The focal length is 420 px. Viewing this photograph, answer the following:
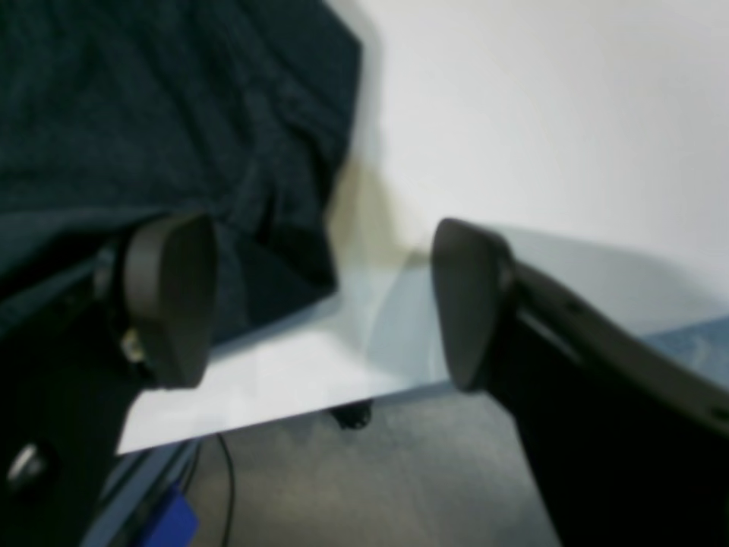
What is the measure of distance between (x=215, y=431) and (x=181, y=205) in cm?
9.0

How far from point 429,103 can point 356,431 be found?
108.1 cm

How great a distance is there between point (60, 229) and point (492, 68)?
12.8 centimetres

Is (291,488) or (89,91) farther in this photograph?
(291,488)

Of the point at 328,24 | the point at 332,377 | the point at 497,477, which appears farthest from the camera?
the point at 497,477

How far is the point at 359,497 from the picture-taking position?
3.790 feet

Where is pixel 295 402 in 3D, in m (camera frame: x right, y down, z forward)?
(-0.025, 0.046, 0.146)

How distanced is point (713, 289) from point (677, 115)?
0.155 ft

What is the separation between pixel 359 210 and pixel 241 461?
1234mm

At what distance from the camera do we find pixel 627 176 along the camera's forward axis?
11.2 centimetres

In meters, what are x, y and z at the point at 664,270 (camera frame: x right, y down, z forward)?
(0.079, -0.001, 0.119)

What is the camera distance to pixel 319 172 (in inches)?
4.47

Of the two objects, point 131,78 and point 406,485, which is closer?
point 131,78

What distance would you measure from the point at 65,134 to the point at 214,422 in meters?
0.11

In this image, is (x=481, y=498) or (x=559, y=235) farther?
(x=481, y=498)

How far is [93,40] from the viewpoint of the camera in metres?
0.11

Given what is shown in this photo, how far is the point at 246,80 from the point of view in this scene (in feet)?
0.35

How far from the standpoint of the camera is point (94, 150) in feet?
0.36

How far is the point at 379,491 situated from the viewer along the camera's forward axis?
45.03 inches

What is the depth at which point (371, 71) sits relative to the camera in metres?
0.11

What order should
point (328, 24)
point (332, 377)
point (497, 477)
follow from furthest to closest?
point (497, 477)
point (332, 377)
point (328, 24)

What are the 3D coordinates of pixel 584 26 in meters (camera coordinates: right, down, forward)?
(0.051, -0.058, 0.102)

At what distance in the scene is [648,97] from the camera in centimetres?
10.6
